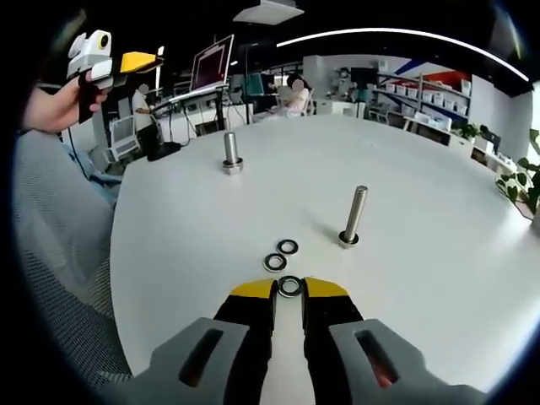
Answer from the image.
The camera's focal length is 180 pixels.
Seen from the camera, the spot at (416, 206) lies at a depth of 0.194 meters.
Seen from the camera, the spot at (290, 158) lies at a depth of 0.330 meters.
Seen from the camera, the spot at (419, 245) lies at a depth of 0.139 meters.
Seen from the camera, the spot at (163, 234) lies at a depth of 0.162 meters.
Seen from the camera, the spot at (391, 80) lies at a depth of 3.377 meters.
